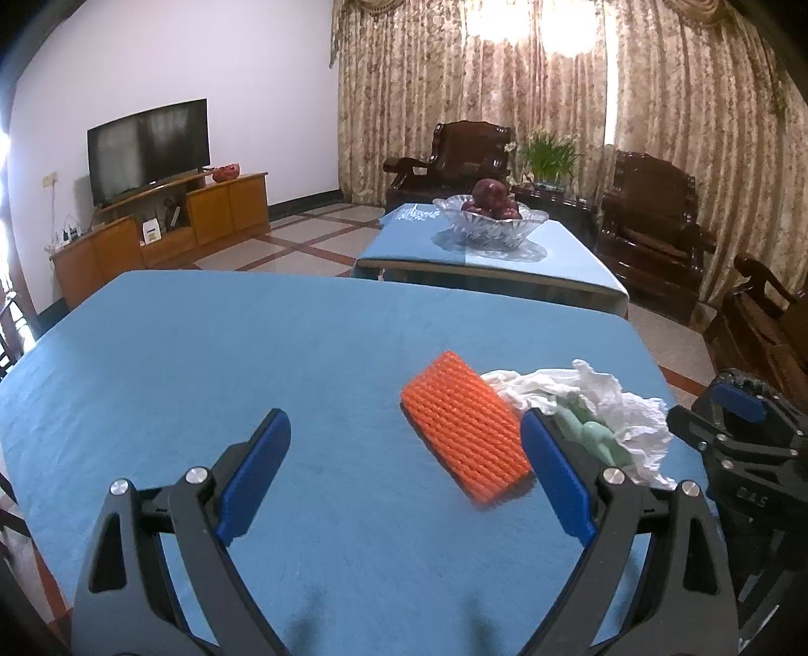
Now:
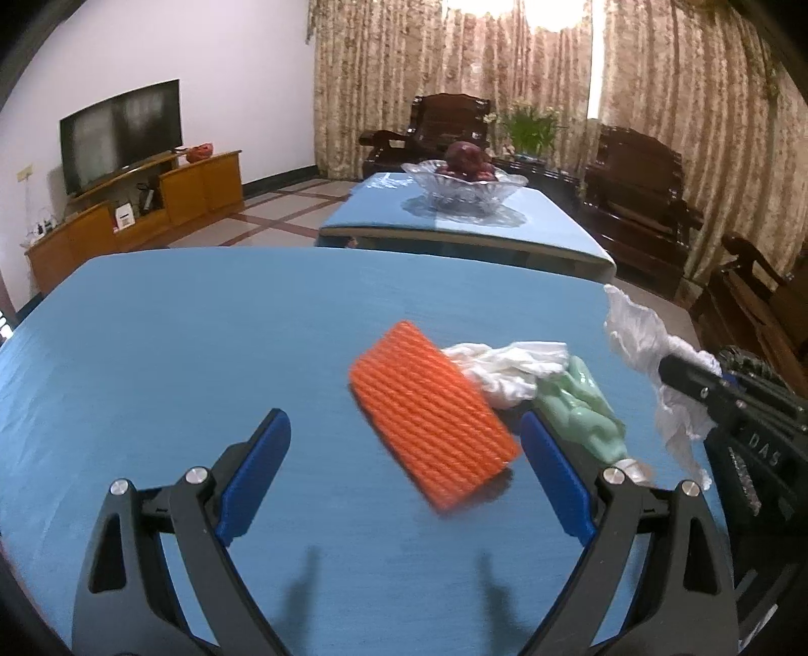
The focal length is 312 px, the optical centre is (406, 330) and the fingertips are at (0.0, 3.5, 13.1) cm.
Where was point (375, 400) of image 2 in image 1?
[425, 416]
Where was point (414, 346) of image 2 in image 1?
[457, 372]
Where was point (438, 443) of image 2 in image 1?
[478, 450]
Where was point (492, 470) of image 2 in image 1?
[521, 470]
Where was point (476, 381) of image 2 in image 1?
[508, 401]
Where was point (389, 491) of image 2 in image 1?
[438, 489]
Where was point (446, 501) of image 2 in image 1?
[485, 496]
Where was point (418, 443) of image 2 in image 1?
[462, 450]
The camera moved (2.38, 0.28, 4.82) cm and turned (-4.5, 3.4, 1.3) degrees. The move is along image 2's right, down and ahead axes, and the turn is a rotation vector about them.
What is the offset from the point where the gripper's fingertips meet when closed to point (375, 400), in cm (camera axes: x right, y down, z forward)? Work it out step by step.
In image 1: (425, 416)
Lens distortion: small
With the camera's turn undone = (425, 416) rotated by (4.5, -3.4, -1.3) degrees = (408, 390)
Shift in x = 408 - 375 = 33 px
Pixels from centre = 408 - 406 = 2 px
Depth = (focal length * move right - pixels from centre * move ahead) / shift = (312 * 2.38 - 2 * 4.82) / 33 = (742.56 - 9.64) / 33 = 732.92 / 33 = 22.2 cm
Right of the camera ≈ -2.3 cm
Down from the camera ≈ 5.1 cm
From the fingertips = (right, down, depth) - fingertips = (-2.3, 5.1, 22.2) - (0.0, 3.5, 13.1) = (-2.3, 1.6, 9.1) cm
Is that point where the fingertips would close? no
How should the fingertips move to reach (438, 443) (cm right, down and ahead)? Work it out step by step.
In image 1: (478, 450)
Lens distortion: too large to triangulate
Depth ≈ 18.1 cm
Right of the camera ≈ 1.9 cm
Down from the camera ≈ 6.9 cm
From the fingertips = (right, down, depth) - fingertips = (1.9, 6.9, 18.1) - (0.0, 3.5, 13.1) = (1.9, 3.4, 5.0) cm
Is that point where the fingertips would close? no
